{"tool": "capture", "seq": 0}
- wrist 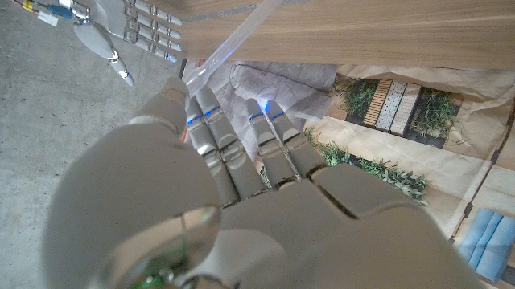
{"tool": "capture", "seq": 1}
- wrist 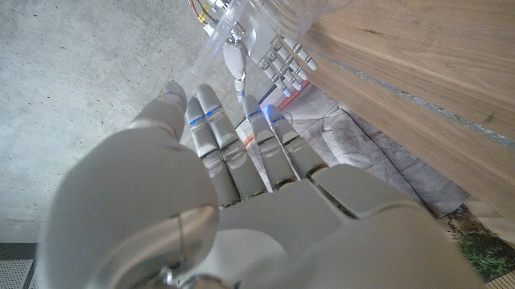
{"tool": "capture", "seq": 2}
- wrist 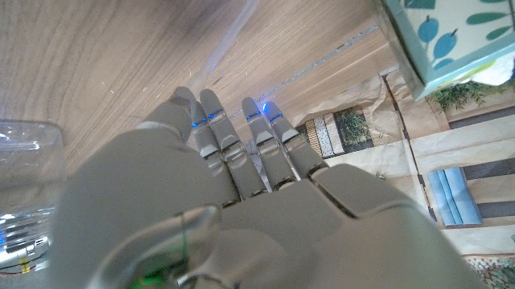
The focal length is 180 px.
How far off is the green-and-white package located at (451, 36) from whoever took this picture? 11.3 cm, roughly.
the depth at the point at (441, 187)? The camera is 42.3 cm from the point at (441, 187).
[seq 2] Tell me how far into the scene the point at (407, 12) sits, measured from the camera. 12.4 cm from the camera.
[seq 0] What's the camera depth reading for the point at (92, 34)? It's roughly 32.5 cm from the lens.
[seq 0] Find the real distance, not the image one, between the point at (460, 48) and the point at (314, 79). Roughly 30.9 cm in a straight line.
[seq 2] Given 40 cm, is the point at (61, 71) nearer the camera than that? yes
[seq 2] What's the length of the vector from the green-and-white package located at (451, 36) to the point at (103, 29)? Approximately 25.5 cm.
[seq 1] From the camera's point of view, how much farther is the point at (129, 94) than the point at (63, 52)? Looks like 14.8 cm.
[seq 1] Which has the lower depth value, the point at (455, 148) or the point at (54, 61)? Looks like the point at (455, 148).
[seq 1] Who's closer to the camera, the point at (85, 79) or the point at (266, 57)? I'd say the point at (266, 57).
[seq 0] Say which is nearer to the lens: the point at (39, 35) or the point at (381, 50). The point at (381, 50) is closest.
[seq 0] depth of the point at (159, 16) It's 39.4 cm away.
